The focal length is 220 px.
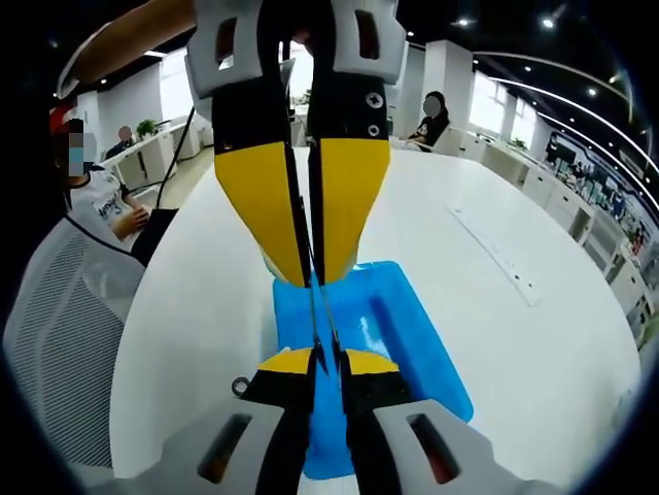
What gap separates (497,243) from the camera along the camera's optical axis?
338 mm

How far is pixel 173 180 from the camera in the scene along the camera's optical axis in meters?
2.44

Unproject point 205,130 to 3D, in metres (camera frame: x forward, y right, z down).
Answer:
(3.382, -2.570, -2.473)

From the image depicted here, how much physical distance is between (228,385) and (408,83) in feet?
15.85

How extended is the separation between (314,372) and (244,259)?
0.23m

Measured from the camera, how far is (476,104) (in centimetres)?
299.1

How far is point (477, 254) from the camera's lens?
1.024 ft

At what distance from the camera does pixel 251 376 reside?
166mm

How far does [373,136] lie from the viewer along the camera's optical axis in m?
0.06

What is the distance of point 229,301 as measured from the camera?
0.746 feet

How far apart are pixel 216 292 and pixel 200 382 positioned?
114 millimetres

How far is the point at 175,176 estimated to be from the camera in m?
2.57

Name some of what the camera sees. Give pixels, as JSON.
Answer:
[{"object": "tweezers", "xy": [333, 323]}]

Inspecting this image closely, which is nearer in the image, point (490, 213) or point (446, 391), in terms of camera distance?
point (446, 391)

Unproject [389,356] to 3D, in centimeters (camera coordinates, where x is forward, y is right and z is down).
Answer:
(18.7, 5.6, 10.0)

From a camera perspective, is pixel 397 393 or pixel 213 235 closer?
pixel 397 393

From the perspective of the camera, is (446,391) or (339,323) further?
(339,323)

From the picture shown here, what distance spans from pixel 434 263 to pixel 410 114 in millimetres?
4396
